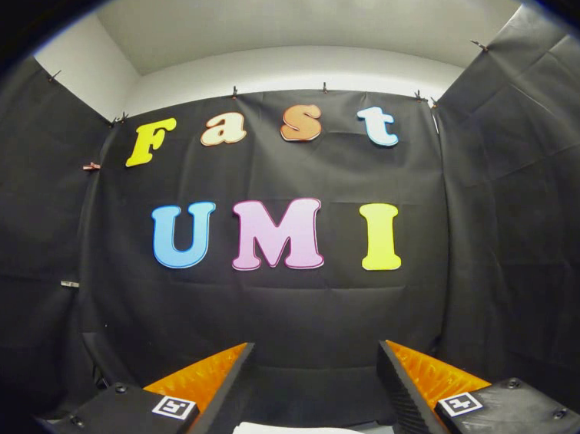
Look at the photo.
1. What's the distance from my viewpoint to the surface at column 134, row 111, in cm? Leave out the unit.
152.9
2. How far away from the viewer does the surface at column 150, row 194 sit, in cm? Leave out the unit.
115.2
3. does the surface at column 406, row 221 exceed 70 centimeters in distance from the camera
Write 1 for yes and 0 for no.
1
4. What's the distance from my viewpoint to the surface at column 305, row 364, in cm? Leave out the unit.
82.8
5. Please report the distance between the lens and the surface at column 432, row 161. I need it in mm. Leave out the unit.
1112
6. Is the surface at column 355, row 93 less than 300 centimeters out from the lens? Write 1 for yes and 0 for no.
1
